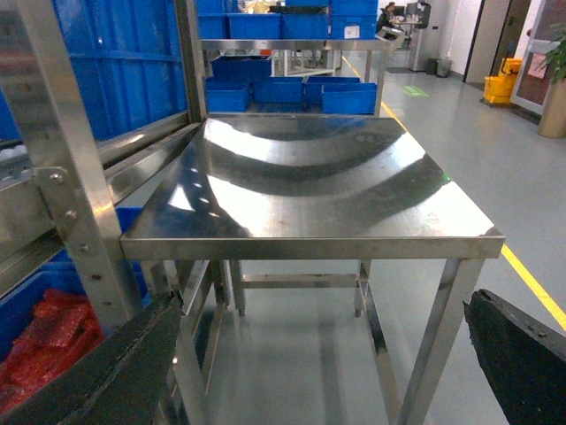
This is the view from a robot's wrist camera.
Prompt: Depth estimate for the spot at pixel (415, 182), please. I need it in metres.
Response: 0.656 m

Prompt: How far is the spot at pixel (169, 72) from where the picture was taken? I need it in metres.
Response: 0.946 m

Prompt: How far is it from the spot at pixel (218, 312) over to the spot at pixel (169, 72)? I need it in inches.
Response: 33.4 in

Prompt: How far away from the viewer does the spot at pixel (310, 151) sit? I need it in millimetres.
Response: 808 mm

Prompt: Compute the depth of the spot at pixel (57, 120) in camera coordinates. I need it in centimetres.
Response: 35.9 cm

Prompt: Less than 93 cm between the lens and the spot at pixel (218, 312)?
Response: no

